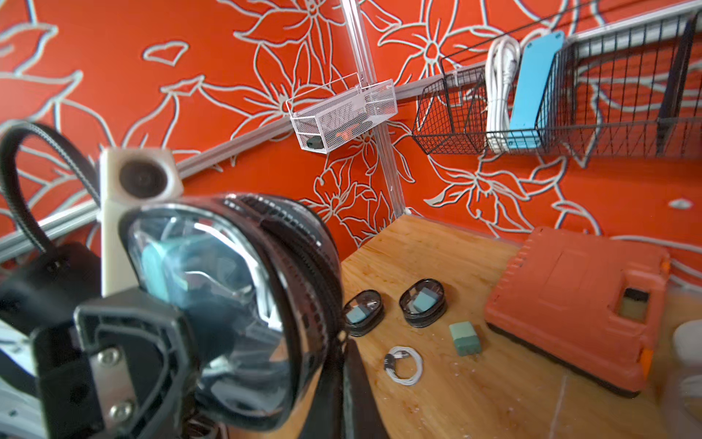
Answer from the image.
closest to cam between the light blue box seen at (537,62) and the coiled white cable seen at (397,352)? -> the light blue box
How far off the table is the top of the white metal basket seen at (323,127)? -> 0.421 meters
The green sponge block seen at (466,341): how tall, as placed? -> 0.027 meters
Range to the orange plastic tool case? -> 0.379 meters
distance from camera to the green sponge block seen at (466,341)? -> 0.427 meters
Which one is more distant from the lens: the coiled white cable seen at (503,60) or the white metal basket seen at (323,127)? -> the white metal basket
